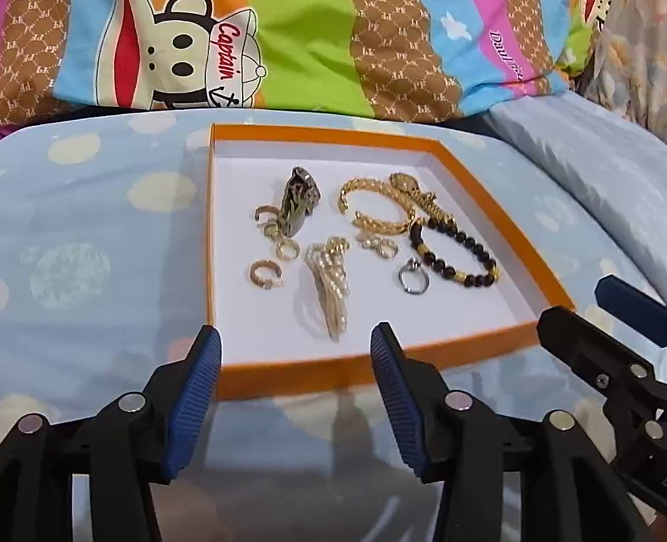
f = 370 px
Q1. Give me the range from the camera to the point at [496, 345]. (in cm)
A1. Approximately 17.9 cm

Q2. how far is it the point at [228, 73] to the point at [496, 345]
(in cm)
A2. Approximately 40.1 cm

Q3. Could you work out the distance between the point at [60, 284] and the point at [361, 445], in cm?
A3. Approximately 17.5 cm

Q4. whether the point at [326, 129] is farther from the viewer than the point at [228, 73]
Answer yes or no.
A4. No

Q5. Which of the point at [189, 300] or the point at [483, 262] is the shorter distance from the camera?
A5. The point at [189, 300]

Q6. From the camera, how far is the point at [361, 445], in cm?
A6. Approximately 14.7 cm

